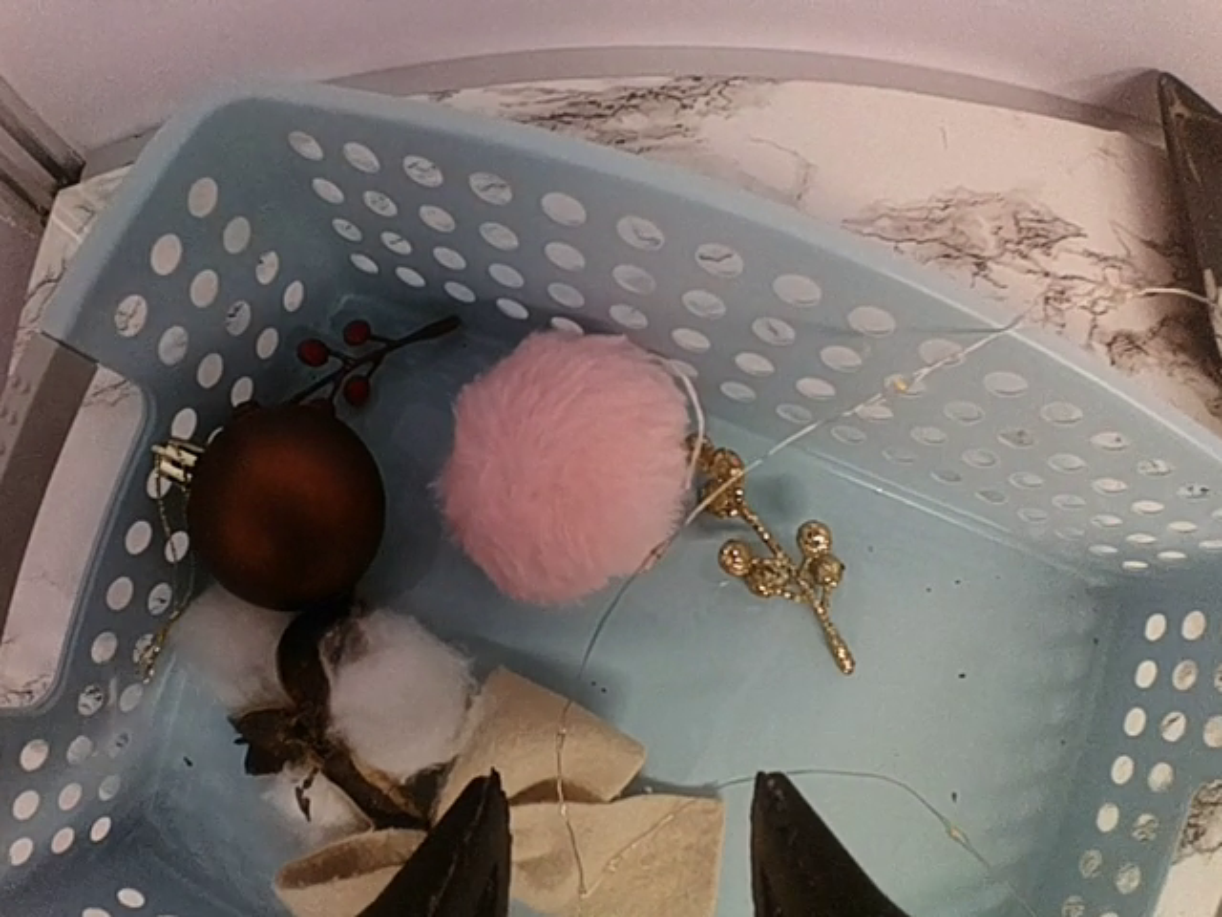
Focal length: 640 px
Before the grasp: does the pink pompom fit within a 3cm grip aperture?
no

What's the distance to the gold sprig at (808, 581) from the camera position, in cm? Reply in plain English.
The depth of the gold sprig at (808, 581) is 16.0cm.

